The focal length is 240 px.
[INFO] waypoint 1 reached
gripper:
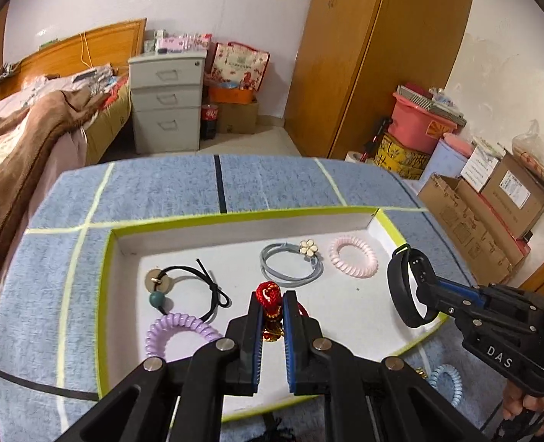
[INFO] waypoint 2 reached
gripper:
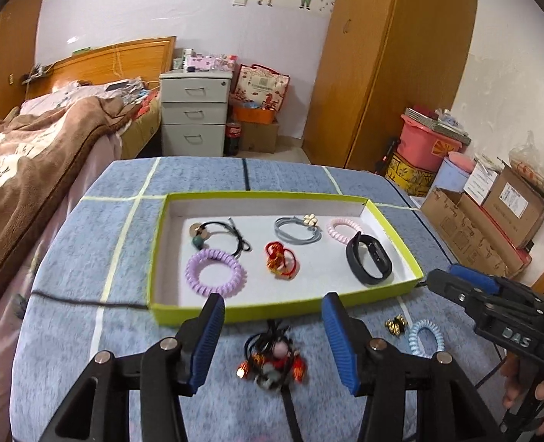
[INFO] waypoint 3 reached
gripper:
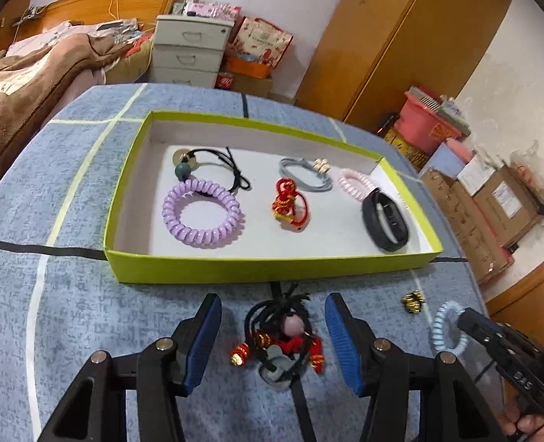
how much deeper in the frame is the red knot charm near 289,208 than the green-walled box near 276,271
Roughly 0.041 m farther from the camera.

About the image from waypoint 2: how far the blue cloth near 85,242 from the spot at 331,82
Looks like 1.494 m.

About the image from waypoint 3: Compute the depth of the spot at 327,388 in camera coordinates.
Roughly 0.109 m from the viewpoint.

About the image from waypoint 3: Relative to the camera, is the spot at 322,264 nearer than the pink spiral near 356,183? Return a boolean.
true

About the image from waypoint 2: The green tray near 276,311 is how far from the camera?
0.180 m or so.

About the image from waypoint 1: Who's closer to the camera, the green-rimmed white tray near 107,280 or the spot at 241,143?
That's the green-rimmed white tray near 107,280.

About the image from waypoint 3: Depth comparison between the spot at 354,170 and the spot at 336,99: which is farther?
the spot at 336,99

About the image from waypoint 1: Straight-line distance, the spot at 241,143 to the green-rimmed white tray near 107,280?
It comes to 1.405 m.

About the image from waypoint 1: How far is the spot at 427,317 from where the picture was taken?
Roughly 0.137 m.

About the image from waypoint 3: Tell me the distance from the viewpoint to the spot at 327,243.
Roughly 0.184 m.

